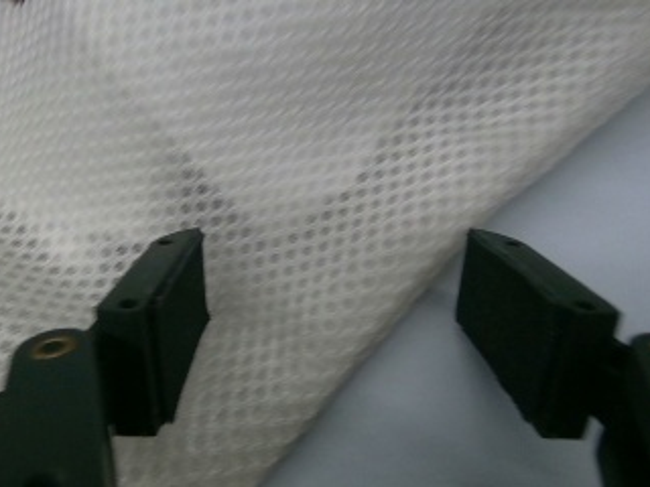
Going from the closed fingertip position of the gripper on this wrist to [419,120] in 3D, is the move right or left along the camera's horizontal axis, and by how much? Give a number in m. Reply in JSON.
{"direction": "right", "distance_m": 0.025}

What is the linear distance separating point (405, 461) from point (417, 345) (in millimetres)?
35

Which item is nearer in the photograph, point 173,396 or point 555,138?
point 173,396

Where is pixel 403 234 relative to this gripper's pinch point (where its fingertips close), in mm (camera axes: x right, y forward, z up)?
(18, -1, 9)

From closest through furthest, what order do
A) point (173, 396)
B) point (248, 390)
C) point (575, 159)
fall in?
point (173, 396) < point (248, 390) < point (575, 159)

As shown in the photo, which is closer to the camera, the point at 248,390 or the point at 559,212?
the point at 248,390

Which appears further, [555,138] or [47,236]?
[47,236]

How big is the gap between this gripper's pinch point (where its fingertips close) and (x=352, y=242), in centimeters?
0.9

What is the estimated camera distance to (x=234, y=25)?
4.74 inches

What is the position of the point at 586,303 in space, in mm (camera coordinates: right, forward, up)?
(40, 71, -9)

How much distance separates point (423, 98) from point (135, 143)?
0.09 m

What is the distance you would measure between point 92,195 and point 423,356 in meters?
0.12

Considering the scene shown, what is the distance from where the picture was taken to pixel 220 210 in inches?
4.85

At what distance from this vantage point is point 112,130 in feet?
0.46

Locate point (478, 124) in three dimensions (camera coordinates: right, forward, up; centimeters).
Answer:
(4.0, 11.8, 3.1)

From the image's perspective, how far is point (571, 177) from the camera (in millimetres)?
129

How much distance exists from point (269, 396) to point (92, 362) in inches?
2.04

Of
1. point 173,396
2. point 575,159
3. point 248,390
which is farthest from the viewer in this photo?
point 575,159

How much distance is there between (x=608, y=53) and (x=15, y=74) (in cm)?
19.3

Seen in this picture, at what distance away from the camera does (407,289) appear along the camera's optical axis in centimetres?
11.4

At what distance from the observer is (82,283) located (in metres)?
0.13

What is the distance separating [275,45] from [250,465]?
4.20 inches

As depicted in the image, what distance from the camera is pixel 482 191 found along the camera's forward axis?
112 millimetres

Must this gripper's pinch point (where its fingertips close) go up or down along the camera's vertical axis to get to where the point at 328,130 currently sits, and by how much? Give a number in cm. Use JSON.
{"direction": "up", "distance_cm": 3.8}

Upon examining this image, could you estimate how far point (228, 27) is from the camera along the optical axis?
0.397 feet

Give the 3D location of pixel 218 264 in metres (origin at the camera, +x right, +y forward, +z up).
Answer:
(-0.030, 0.122, -0.006)

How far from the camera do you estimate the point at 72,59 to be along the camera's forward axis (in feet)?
0.48
